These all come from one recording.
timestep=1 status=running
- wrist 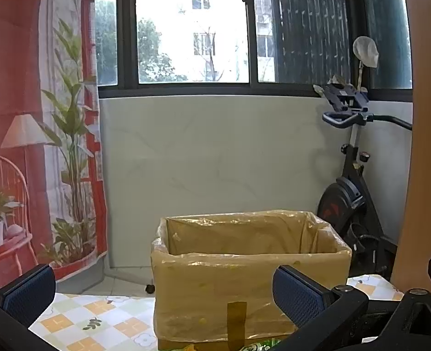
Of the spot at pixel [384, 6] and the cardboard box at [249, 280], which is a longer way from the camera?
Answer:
The spot at pixel [384, 6] is the more distant one.
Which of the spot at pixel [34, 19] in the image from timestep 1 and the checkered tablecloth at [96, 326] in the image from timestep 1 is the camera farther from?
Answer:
It's the spot at pixel [34, 19] in the image from timestep 1.
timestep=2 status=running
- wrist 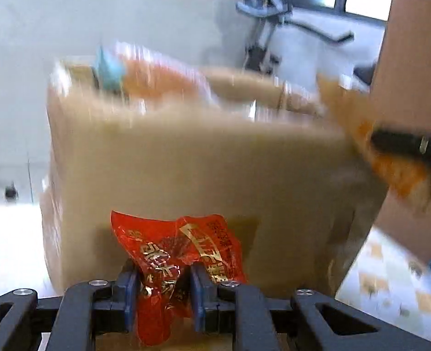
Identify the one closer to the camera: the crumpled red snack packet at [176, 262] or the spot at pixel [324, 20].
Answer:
Closer: the crumpled red snack packet at [176, 262]
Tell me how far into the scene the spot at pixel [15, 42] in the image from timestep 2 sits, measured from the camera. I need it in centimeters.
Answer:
It's roughly 123.1 cm from the lens.
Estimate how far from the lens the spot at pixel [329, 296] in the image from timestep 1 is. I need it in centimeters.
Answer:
The spot at pixel [329, 296] in the image from timestep 1 sits about 10.2 cm away.
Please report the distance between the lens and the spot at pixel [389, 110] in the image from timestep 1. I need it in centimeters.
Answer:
The spot at pixel [389, 110] in the image from timestep 1 sits about 162.6 cm away.
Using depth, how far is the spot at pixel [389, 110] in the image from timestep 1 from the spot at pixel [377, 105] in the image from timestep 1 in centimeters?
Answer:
roughly 12.8 cm
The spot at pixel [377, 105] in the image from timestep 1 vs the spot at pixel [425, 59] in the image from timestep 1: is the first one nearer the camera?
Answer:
No
